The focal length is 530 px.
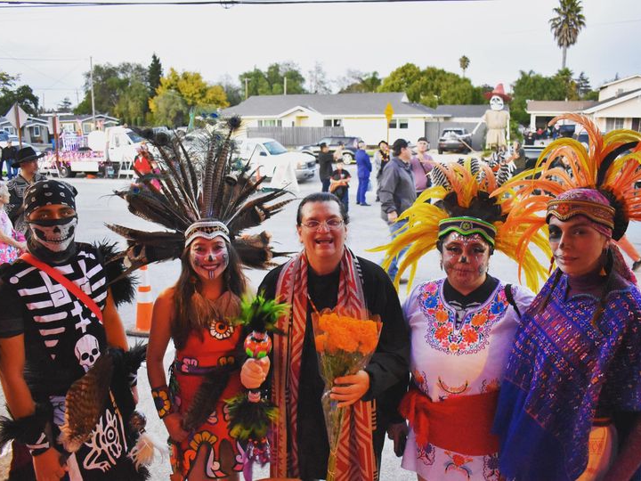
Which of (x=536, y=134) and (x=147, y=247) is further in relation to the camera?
(x=536, y=134)

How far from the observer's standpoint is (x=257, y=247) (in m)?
3.00

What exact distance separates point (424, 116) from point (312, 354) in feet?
140

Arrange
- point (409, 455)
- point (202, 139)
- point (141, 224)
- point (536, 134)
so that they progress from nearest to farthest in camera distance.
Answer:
point (409, 455) < point (202, 139) < point (141, 224) < point (536, 134)

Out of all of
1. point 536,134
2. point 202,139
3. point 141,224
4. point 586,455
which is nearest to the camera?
point 586,455

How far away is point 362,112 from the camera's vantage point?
44594mm

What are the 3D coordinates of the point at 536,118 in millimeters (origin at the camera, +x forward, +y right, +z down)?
(50001, 20349, -11537)

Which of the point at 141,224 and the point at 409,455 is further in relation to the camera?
the point at 141,224

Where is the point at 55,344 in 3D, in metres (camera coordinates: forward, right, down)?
(2.37, -1.18, 0.46)

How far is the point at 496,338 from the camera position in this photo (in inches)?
91.4

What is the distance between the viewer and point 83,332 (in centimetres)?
245

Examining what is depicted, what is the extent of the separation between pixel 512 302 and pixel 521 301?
0.06 m

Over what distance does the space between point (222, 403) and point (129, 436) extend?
549 millimetres

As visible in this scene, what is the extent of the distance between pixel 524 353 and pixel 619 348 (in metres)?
0.36

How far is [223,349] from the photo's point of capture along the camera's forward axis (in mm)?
2504

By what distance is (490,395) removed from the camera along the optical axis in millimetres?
2314

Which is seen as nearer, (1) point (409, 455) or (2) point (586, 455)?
(2) point (586, 455)

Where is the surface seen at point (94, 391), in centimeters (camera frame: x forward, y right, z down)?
(242, -103, 69)

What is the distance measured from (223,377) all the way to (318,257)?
0.71 metres

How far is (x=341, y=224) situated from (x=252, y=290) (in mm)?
592

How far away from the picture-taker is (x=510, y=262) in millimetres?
8742

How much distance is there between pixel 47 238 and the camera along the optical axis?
2.41 metres

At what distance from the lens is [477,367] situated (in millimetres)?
2305
